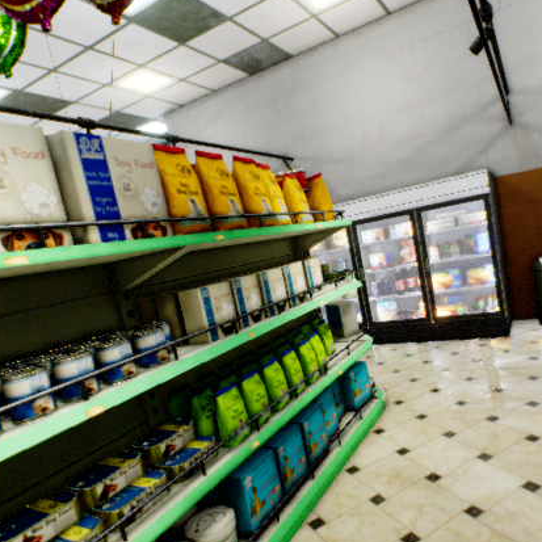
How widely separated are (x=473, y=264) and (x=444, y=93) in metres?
2.65

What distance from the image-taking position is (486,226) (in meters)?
5.97

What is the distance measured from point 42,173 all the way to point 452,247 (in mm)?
5355

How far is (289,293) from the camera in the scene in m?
3.03

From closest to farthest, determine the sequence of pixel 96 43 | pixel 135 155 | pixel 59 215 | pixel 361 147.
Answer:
pixel 59 215 → pixel 135 155 → pixel 96 43 → pixel 361 147

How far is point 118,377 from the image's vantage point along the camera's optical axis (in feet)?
6.07

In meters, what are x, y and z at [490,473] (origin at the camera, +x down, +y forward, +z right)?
(1.39, 2.64, 1.51)

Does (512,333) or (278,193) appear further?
(512,333)

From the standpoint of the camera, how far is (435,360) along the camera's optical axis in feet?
16.9

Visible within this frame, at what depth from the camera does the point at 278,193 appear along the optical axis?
3377 mm

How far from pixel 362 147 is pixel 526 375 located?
4563 millimetres

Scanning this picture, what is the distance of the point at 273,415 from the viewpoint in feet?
8.70

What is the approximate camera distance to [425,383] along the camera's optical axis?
4.46 metres

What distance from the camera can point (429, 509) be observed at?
8.01ft

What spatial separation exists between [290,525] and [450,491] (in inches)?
42.2

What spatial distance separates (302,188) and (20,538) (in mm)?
3448

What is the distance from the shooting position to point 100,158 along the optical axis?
1930 mm

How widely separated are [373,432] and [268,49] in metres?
6.25

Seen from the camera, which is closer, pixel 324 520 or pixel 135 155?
pixel 135 155

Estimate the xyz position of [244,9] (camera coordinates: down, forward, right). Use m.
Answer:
(-3.49, 5.98, -0.30)

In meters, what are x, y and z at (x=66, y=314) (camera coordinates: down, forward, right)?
(0.23, 2.28, -1.02)

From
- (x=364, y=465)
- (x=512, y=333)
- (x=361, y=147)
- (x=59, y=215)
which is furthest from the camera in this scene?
(x=361, y=147)

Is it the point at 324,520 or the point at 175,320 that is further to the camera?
the point at 324,520
